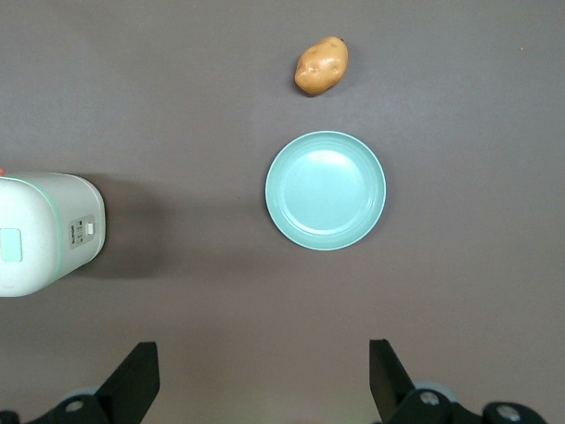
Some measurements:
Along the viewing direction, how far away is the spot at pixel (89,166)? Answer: around 62.7 centimeters
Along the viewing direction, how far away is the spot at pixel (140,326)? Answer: around 67.3 centimeters
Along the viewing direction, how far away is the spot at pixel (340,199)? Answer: around 60.8 centimeters
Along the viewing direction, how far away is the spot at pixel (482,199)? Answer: around 60.2 centimeters
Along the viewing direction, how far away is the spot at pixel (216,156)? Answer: around 61.4 centimeters
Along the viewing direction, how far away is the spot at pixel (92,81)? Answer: around 60.3 centimeters
